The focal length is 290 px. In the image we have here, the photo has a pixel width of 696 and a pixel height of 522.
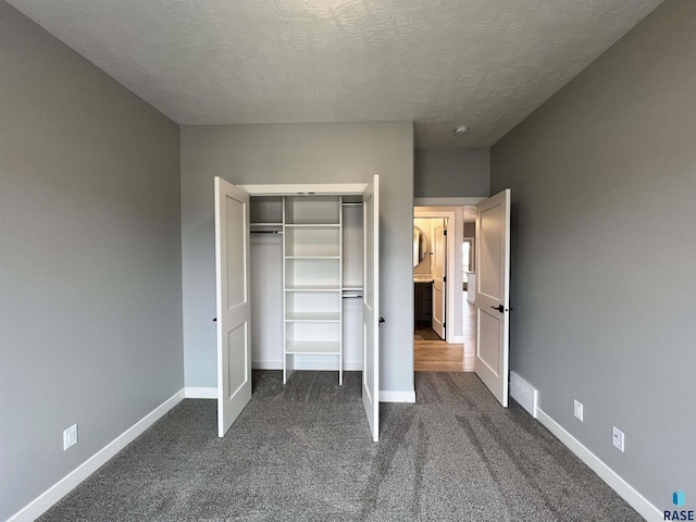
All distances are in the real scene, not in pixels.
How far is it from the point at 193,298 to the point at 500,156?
3.55m

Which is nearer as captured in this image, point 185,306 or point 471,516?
point 471,516

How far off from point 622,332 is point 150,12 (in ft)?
10.2

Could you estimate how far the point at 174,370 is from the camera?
269cm

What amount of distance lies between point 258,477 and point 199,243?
6.65 feet

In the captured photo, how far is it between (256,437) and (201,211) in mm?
2052

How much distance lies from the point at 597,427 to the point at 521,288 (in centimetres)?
122

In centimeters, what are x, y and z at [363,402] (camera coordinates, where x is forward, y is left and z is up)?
(267, -15, -132)

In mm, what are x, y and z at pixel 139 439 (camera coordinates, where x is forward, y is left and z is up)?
(2191, 1589, -1365)

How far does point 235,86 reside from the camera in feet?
6.98

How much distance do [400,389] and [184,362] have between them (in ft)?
6.98

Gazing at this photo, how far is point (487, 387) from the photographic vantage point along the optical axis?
3.01 m

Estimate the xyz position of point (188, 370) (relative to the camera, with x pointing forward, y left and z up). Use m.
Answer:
(2.83, 1.57, -1.08)

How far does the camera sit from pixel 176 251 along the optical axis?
272 centimetres

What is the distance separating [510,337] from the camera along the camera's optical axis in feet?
9.65

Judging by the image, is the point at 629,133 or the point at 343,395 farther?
the point at 343,395

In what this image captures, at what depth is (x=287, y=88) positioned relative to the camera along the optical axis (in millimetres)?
2158

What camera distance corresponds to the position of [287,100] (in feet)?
7.63

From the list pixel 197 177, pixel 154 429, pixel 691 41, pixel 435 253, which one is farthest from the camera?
pixel 435 253

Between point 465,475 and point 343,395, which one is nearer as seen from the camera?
point 465,475

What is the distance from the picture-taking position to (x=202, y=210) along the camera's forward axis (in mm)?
2781

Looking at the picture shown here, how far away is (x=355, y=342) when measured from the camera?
3.37 m

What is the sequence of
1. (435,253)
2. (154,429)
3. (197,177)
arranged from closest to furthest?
(154,429) < (197,177) < (435,253)
